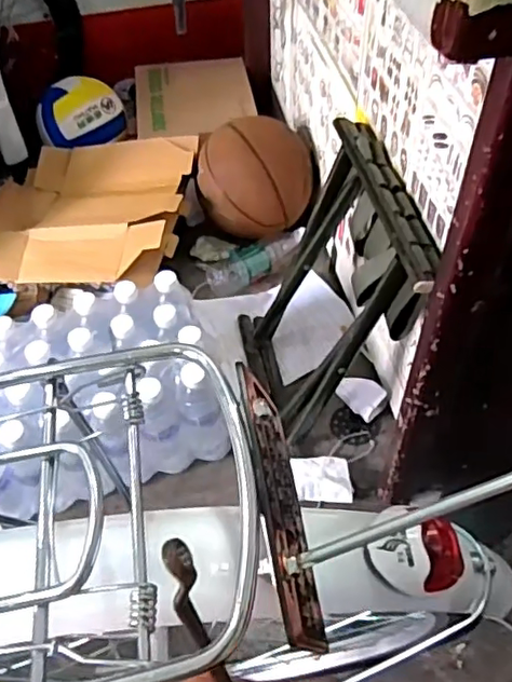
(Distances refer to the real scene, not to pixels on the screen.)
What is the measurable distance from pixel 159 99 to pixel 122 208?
14.92 inches

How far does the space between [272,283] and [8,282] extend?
49.3 cm

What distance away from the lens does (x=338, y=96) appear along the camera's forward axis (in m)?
1.024

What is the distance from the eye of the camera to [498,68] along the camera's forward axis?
0.441 m

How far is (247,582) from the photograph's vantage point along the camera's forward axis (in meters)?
0.246

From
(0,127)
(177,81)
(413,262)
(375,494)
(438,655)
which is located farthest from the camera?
(177,81)

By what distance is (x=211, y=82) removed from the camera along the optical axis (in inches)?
56.27

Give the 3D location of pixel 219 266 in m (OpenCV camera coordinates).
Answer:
(-0.070, -0.146, 1.231)

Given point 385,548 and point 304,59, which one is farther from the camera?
point 304,59

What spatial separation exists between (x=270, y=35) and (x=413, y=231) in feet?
2.940

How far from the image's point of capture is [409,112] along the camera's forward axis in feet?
2.445

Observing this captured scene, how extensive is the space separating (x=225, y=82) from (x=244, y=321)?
0.610m

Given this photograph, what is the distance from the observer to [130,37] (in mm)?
1574

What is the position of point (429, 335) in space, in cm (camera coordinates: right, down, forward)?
(17.6, -0.6, 65.1)

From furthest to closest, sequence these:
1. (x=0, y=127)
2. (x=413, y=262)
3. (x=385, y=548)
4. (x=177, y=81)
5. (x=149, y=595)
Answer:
(x=177, y=81) → (x=0, y=127) → (x=413, y=262) → (x=385, y=548) → (x=149, y=595)

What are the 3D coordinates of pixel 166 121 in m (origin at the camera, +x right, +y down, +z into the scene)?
(-0.196, -0.483, 1.389)

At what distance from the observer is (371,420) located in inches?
40.59

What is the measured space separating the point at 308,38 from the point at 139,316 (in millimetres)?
596

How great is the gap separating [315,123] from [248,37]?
435 mm

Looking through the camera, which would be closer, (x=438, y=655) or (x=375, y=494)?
(x=438, y=655)

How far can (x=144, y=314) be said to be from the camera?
0.952m

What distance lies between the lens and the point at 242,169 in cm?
117.4

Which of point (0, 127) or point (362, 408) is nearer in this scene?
point (362, 408)
